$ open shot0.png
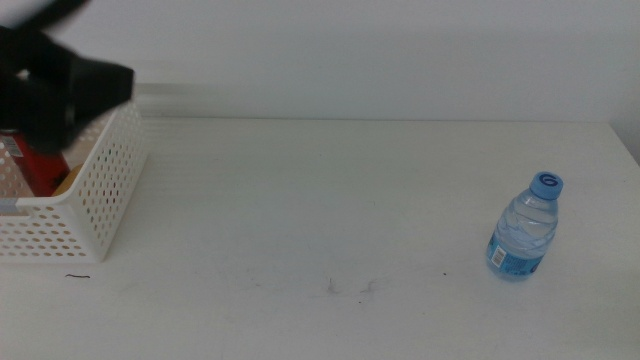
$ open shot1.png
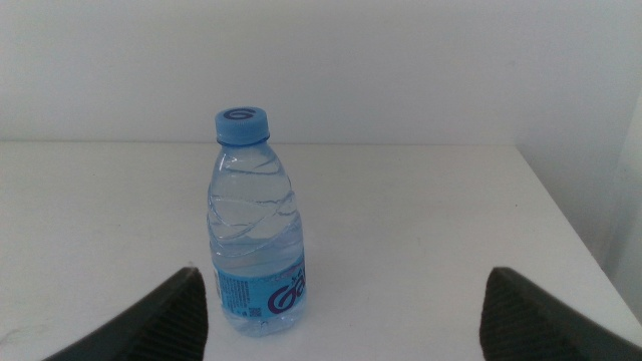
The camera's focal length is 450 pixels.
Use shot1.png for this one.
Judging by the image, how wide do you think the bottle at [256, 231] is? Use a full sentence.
A gripper closing on the bottle at [256, 231] needs an opening of about 6.5 cm.
